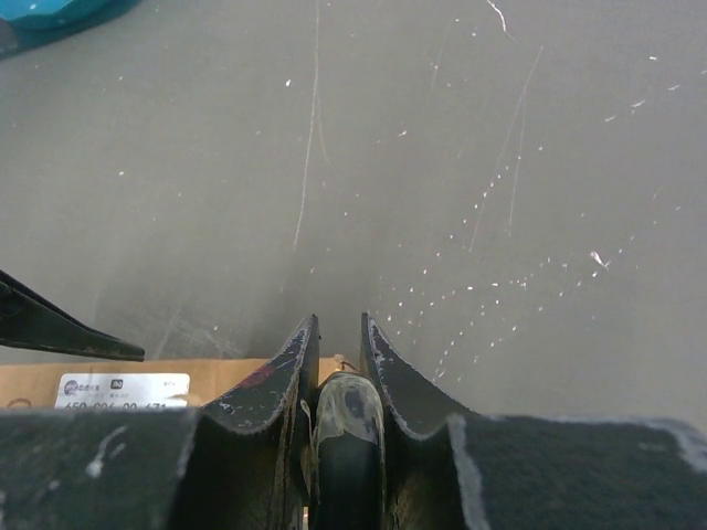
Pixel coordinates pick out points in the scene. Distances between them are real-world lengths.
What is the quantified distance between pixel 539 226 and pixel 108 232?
327 mm

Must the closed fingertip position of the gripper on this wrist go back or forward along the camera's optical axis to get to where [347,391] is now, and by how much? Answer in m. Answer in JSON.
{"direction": "back", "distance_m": 0.050}

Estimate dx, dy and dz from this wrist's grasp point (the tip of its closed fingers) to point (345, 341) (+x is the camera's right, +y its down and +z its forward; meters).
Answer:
(-0.002, 0.028, 0.135)

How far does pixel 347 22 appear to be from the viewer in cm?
37.7

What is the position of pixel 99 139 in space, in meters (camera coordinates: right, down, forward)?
(-0.226, -0.115, 0.383)

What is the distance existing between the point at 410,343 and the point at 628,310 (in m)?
0.133

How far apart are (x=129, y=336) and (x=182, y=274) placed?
0.190ft

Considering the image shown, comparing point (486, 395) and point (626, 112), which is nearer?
point (486, 395)

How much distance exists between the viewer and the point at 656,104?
30.1 centimetres

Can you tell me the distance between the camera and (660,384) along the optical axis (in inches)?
9.60

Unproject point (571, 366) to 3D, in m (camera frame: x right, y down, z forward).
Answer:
(0.130, 0.058, 0.255)

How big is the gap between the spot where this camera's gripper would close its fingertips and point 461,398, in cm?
14.3

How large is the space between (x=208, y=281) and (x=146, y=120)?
0.172 meters

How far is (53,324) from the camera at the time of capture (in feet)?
0.537

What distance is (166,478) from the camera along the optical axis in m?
0.030

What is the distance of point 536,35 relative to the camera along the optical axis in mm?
338

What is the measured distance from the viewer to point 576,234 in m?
0.280

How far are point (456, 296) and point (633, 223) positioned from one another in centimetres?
12.3

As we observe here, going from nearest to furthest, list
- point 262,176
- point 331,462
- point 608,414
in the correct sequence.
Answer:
1. point 331,462
2. point 608,414
3. point 262,176

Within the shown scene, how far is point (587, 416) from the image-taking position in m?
0.245

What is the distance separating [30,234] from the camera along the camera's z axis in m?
0.361

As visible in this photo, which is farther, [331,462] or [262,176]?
[262,176]

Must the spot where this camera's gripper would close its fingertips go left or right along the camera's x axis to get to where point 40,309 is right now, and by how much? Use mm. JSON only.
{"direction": "left", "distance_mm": 112}

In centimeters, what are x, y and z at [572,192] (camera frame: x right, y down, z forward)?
(14.8, -5.1, 29.0)

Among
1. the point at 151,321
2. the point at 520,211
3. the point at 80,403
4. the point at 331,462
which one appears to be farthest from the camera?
the point at 151,321

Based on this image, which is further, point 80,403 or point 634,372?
point 634,372

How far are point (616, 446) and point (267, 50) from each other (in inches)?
16.46
